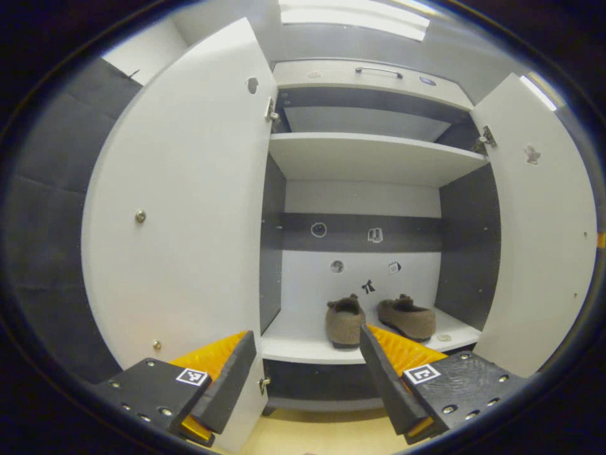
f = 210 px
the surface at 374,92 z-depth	34.4 cm
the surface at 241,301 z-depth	25.0 cm
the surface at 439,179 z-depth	48.3 cm
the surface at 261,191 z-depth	32.3 cm
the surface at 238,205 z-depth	24.1 cm
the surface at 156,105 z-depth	8.5 cm
